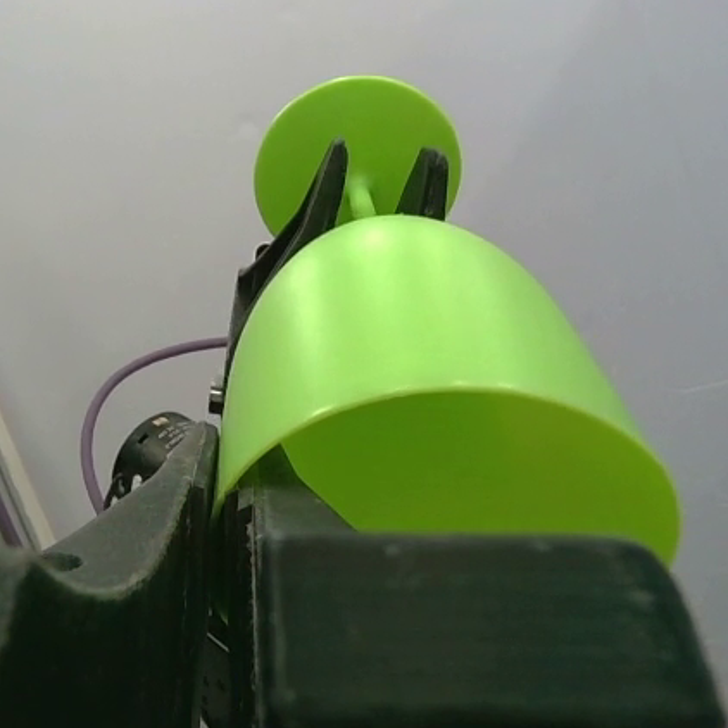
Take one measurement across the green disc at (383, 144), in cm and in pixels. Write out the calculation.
Actual size ≈ 7.3 cm
Endpoints: (256, 163), (453, 134)
Size in pixels = √((453 - 256)² + (163 - 134)²) = 199 px
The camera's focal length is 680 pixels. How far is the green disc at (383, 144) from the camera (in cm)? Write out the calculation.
Distance from the camera = focal length · actual size / size in pixels = 680 · 7.3 / 199 = 24.9 cm
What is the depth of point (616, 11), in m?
0.61
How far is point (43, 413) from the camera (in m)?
0.73
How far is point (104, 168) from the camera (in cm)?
69.2
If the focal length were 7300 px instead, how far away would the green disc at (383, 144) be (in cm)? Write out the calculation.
Distance from the camera = focal length · actual size / size in pixels = 7300 · 7.3 / 199 = 267.8 cm
